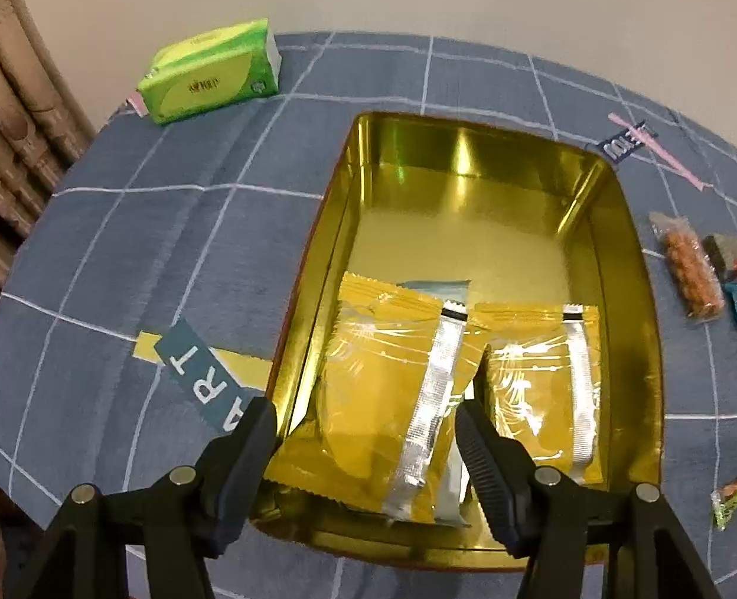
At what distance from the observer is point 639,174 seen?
258mm

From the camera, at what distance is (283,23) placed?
0.38m

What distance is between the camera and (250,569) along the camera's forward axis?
138 millimetres

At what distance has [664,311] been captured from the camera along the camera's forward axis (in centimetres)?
19.6

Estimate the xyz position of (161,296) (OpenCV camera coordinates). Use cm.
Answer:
(-13.4, -0.2, 20.9)

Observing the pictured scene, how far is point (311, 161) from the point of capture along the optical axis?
0.26 m

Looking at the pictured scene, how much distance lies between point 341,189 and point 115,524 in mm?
184

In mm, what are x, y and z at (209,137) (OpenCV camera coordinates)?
(-142, -146, 283)

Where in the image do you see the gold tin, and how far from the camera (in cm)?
[631,276], 16.8 cm

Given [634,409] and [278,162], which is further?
[278,162]

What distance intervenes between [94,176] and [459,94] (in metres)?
0.37

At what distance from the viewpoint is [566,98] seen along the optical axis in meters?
0.31

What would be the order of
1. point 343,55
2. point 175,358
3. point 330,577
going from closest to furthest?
point 330,577, point 175,358, point 343,55

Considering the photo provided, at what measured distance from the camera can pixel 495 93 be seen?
30.4cm

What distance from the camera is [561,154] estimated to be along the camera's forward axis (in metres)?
0.20

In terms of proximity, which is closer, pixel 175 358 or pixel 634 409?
pixel 634 409

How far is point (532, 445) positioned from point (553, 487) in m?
0.09

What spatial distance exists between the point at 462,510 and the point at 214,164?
11.55 inches
